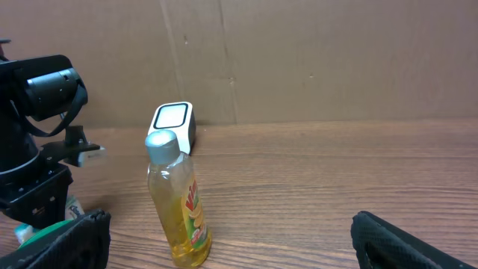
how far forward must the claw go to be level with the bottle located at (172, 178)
12.9cm
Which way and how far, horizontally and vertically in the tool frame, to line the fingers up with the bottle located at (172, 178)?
left: 6.5cm and down: 7.1cm
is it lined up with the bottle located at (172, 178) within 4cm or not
no
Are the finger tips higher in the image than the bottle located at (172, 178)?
no
